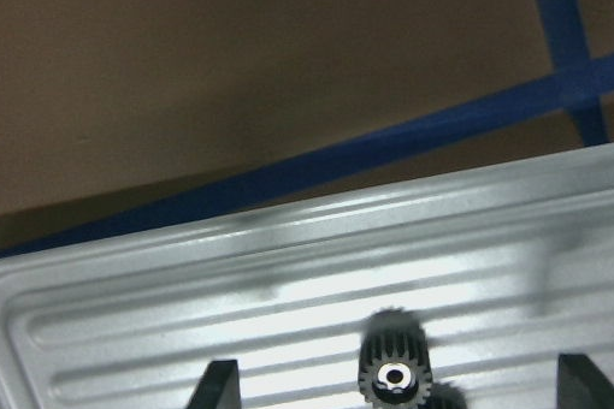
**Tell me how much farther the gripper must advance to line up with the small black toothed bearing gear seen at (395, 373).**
0.8 cm

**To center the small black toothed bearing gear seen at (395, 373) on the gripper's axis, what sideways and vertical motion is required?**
right 0.1 cm; down 0.4 cm

